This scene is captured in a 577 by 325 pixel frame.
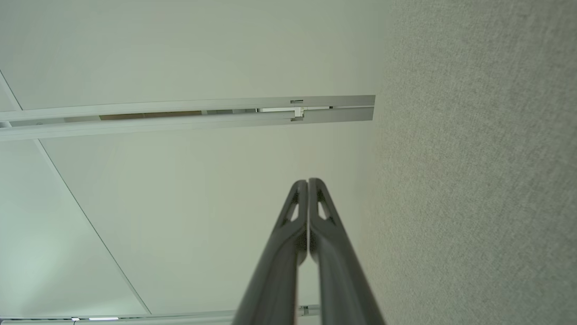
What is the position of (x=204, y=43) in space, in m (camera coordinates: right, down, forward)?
(-0.209, -0.293, 0.651)

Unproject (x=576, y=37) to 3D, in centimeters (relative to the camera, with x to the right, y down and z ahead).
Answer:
(13.4, -5.9, 10.9)

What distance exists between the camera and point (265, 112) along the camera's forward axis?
746 mm

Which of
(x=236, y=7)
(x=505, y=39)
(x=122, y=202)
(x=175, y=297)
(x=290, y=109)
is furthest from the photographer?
(x=175, y=297)

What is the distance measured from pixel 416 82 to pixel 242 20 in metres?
0.507

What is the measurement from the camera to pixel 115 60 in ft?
2.205

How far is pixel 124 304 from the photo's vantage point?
1.208 m

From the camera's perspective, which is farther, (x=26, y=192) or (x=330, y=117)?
(x=26, y=192)

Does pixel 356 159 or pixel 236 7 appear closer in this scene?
pixel 236 7

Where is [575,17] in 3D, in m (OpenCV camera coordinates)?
(0.134, -0.068, 0.109)

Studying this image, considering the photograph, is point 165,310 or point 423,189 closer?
point 423,189

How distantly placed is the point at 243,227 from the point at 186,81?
54.2cm

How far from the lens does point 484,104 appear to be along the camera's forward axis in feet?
0.552

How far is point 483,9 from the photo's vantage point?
0.166 m

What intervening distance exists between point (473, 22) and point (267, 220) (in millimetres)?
860

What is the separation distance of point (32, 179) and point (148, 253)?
0.455m

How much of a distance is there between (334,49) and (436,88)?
1.592 feet

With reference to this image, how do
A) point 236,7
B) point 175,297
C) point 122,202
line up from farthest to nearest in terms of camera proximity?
point 175,297, point 122,202, point 236,7

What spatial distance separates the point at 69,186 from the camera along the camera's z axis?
0.870 m

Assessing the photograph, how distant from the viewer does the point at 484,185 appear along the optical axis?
17.0 centimetres

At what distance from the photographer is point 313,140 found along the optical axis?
78.7 cm

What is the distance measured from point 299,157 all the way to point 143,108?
0.464 metres

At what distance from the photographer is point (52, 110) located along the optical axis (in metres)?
0.734
